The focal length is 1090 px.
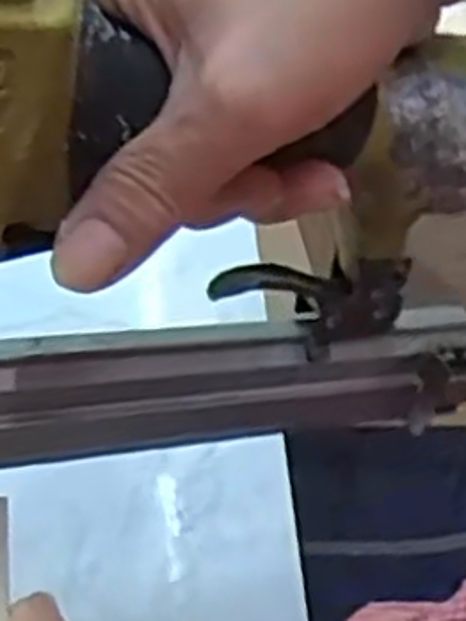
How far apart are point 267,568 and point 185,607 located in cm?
3.4

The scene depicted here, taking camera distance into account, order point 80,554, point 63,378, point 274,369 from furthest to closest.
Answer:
point 80,554, point 274,369, point 63,378

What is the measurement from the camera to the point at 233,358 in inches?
12.97

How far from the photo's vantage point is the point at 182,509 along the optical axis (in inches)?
15.71

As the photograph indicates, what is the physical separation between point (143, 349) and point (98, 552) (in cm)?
10.2

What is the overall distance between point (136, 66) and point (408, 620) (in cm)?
29.1

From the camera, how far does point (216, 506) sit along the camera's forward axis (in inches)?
15.82

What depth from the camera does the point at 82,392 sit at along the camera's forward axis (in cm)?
30.6

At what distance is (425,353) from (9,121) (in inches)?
7.32

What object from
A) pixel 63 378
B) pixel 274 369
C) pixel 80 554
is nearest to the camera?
pixel 63 378

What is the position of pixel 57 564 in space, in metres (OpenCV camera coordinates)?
(-0.061, 0.088, 0.374)

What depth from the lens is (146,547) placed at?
15.08 inches

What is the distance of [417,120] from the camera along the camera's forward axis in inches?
11.36

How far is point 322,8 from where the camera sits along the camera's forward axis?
237mm

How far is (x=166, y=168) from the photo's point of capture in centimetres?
24.5

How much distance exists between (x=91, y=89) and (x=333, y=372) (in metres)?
0.141

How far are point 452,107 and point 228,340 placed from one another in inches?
3.70

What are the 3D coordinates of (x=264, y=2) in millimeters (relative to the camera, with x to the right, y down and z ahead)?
(7, -66, 235)

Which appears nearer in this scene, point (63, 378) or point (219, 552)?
point (63, 378)

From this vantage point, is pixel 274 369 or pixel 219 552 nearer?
pixel 274 369

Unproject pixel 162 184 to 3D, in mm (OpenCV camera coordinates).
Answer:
(-16, -28, 246)

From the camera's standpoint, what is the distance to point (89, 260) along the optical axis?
0.252 meters
